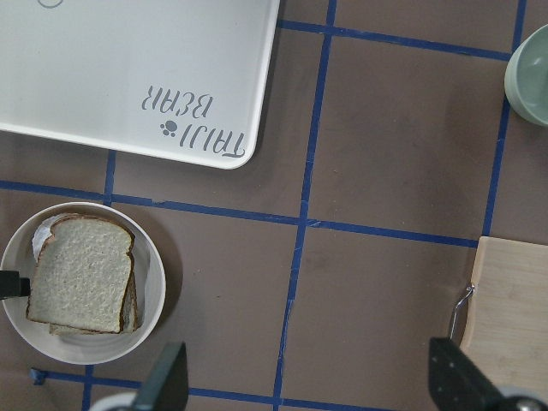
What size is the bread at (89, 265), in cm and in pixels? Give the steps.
Actual size ≈ 13.5 cm
Edge pixels: (78, 328), (98, 217)
Apparent size = √((98 − 78)² + (328 − 217)²) = 113 px
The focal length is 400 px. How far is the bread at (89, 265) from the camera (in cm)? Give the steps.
Depth = focal length × actual size ÷ apparent size = 400 × 13.5 ÷ 113 = 47.8 cm
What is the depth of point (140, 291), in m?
0.498
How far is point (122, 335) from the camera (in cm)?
50.2
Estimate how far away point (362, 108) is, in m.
0.495
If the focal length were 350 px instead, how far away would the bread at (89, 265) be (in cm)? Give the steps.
Depth = focal length × actual size ÷ apparent size = 350 × 13.5 ÷ 113 = 41.8 cm
